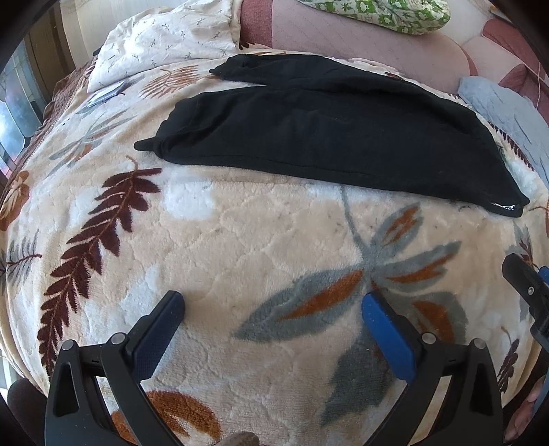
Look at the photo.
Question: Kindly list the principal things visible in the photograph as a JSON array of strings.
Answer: ["cream cloth with leaf print", "black fabric item", "white pillow", "green and white patterned cushion", "pink cushioning", "light blue-grey fabric", "black and blue gripper fingers"]

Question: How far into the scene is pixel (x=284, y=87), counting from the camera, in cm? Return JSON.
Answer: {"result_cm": 22.2}

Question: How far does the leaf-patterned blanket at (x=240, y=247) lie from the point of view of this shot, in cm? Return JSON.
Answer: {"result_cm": 12.2}

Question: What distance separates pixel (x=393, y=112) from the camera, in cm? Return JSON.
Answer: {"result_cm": 21.2}

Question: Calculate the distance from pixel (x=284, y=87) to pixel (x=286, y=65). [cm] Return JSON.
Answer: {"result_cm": 10.4}

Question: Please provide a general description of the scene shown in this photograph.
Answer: The photograph looks down on a bed or similar soft surface covered with a cream cloth printed with brown and grey leaves. A black piece of fabric, apparently a garment, lies spread across it, with pillows and pink cushioning at the far end. Black gripper fingers with blue parts extend into view from the lower edge and the right side.

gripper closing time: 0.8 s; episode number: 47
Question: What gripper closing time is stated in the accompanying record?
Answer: The stated gripper closing time is 0.8 s.

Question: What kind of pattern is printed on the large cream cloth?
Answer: Brown and grey leaves

